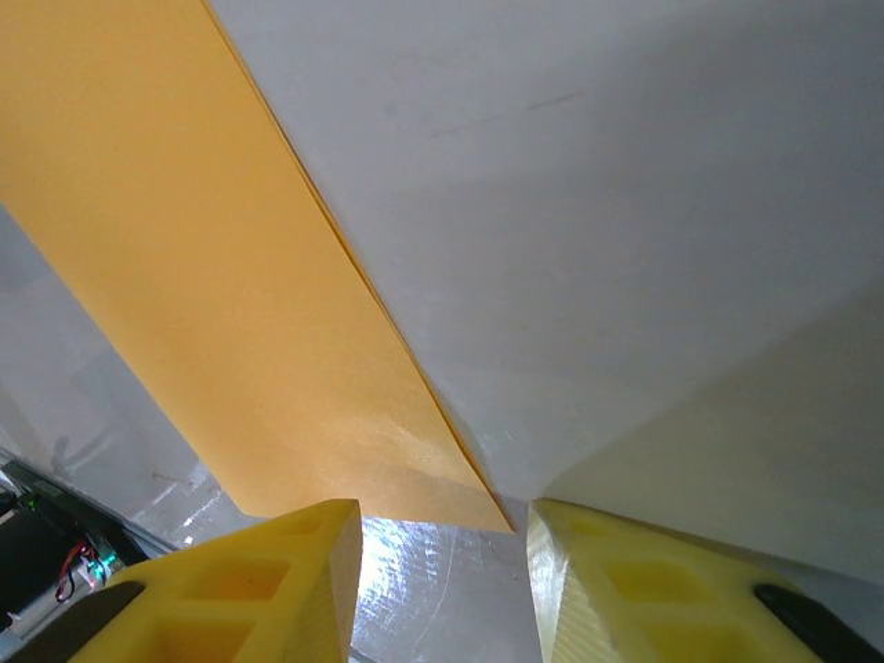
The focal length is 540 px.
Question: What lateral offset separates the orange sheet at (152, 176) from the gripper's fingertips, in cm? A rough figure will do.
Answer: In the left-right direction, the orange sheet is displaced from the claw by 5 cm left.

Question: wrist cam says up or down from the gripper's centerline for the orange sheet?
Answer: In the camera picture, the jaws need to travel toward the orange sheet by going up.

Question: Estimate depth: the orange sheet. [cm] A rough figure will do.
Answer: The orange sheet has a depth from the camera of 10 cm.

